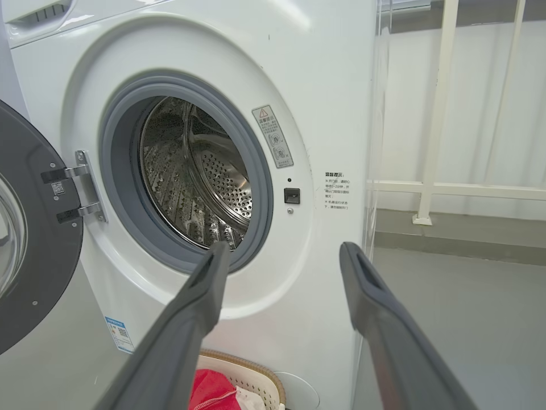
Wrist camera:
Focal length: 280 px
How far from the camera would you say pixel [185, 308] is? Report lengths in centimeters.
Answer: 7.4 centimeters
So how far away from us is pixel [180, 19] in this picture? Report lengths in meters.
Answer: 0.332 meters
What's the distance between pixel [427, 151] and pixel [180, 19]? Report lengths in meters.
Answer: 1.004 meters
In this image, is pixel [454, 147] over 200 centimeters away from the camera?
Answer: No
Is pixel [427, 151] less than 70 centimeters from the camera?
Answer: No
